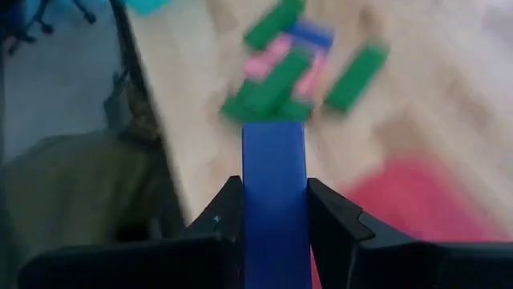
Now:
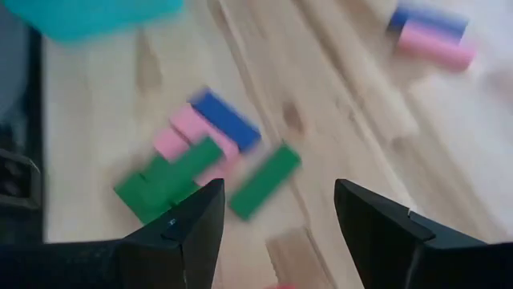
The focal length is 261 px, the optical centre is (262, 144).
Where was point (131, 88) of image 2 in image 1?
[210, 32]
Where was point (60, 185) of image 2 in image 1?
[173, 120]
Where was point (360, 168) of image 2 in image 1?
[454, 44]
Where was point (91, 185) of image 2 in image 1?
[198, 115]
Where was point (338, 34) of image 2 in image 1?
out of view
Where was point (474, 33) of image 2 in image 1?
out of view
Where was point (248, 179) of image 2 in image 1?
[341, 75]
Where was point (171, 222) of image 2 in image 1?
on the gripper
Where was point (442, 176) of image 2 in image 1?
out of view
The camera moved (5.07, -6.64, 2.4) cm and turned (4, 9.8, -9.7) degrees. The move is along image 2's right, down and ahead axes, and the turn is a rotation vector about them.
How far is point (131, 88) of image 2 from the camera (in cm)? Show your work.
Same point in image 1: (210, 32)
Lens distortion: small
Corrected for the turn = (210, 32) rotated by (-4, -9.8, 9.7) degrees = (183, 38)
Disparity in x = 183 - 131 = 52 px
Pixels from centre = 183 - 262 = -79 px
Depth = (focal length * move right - pixels from centre * move ahead) / disparity = (261 * 5.07 - (-79) * 2.4) / 52 = (1323.27 - (-189.6)) / 52 = 1512.87 / 52 = 29.1 cm
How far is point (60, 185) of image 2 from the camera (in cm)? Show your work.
Same point in image 1: (173, 120)
Lens distortion: small
Corrected for the turn = (173, 120) rotated by (-4, -9.8, 9.7) degrees = (125, 118)
Disparity in y = 118 - 185 = -67 px
Pixels from centre = 118 - 144 = -26 px
Depth = (focal length * move down - pixels from centre * move ahead) / disparity = (261 * (-6.64) - (-26) * 2.4) / (-67) = (-1733.04 - (-62.4)) / (-67) = -1670.64 / (-67) = 24.9 cm
